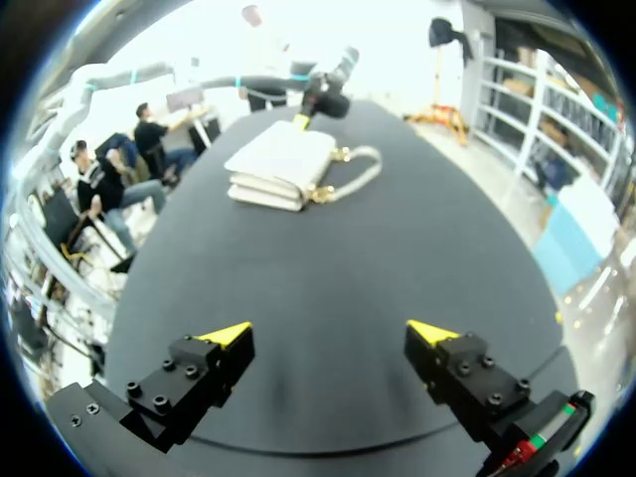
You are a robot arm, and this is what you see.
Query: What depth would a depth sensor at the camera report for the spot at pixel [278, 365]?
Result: 7 inches
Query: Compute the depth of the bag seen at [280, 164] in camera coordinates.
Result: 12 inches
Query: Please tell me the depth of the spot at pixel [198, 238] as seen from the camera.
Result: 12 inches
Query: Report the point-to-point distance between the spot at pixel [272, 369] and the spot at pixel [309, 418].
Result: 2 inches
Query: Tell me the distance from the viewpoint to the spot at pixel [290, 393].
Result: 6 inches
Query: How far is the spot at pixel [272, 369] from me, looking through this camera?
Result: 7 inches
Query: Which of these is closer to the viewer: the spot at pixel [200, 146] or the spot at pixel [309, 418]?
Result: the spot at pixel [309, 418]
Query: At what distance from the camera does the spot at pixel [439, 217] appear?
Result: 11 inches
